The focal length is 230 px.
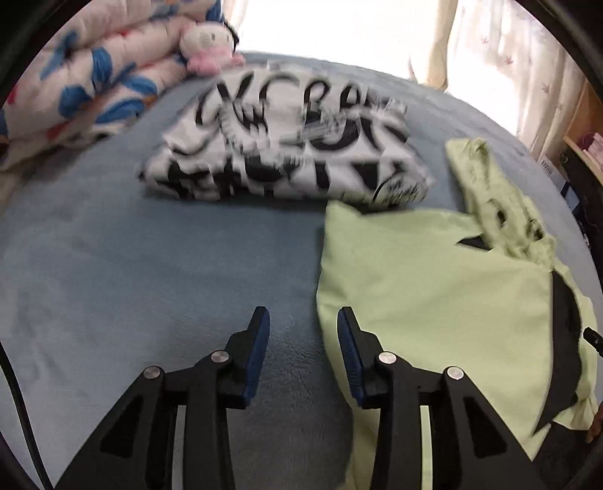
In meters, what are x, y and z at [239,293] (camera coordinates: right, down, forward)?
(-0.040, 0.025, 0.150)

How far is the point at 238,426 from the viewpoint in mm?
99

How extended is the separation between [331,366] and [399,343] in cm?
4.4

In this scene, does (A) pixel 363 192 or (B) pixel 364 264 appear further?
(A) pixel 363 192

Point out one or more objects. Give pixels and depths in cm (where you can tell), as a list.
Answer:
- small plush doll (207, 45)
- folded black-and-white printed garment (286, 151): 17.9 cm
- floral quilt (94, 83)

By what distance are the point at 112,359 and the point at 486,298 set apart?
285 mm

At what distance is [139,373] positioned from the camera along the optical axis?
4.14 inches

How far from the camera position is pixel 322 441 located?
0.323ft

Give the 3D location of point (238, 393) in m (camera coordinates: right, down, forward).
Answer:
(-0.021, 0.046, 0.066)

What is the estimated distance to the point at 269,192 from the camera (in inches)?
7.68

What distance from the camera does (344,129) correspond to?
0.662 feet

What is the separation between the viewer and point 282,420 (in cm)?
10.5

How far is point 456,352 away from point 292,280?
12.7 cm

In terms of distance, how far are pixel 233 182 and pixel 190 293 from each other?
98mm

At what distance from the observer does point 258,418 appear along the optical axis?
104mm

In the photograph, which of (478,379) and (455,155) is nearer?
(478,379)

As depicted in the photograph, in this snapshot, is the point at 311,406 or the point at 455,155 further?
the point at 455,155

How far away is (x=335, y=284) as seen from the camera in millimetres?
147
